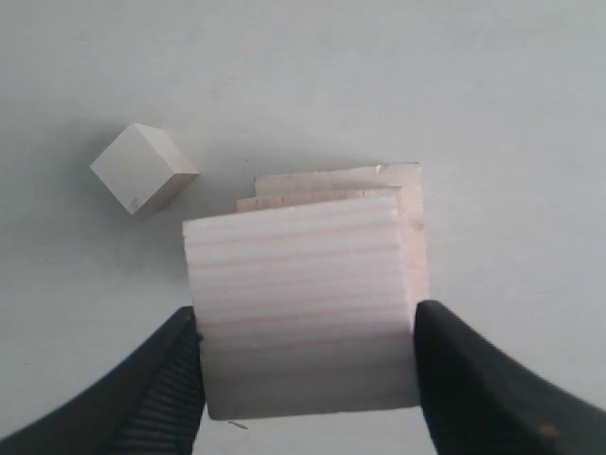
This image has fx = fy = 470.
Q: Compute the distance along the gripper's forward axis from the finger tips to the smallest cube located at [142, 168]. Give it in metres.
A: Only counting the approach direction, the smallest cube located at [142, 168] is forward of the fingertip plane by 0.175 metres.
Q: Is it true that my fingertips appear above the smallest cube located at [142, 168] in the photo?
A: No.
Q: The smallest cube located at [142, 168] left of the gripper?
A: yes
